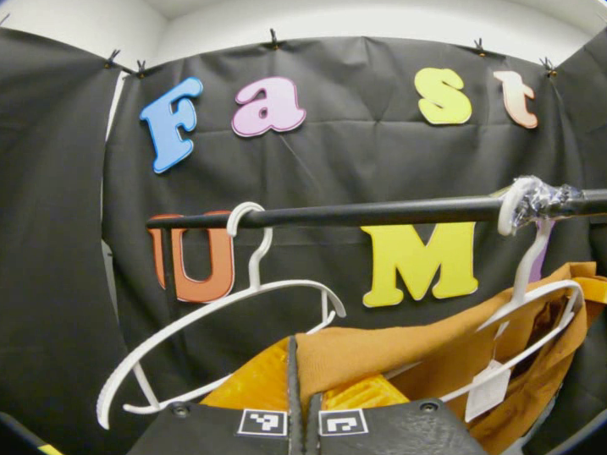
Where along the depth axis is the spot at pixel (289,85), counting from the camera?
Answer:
That's 66.7 centimetres.
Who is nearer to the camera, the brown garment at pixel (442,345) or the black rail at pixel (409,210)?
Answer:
The brown garment is in front.
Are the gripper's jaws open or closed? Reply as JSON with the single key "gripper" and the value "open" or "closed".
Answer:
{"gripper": "closed"}
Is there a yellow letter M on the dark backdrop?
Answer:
Yes, there is a yellow letter M on the backdrop.
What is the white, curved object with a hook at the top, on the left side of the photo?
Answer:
A clothes hanger
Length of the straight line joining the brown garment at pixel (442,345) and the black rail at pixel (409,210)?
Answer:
About 9.4 centimetres apart.
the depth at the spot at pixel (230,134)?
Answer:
The spot at pixel (230,134) sits about 68.2 centimetres away.
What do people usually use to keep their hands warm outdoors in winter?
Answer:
Gloves or mittens
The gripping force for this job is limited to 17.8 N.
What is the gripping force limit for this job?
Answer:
17.8 N
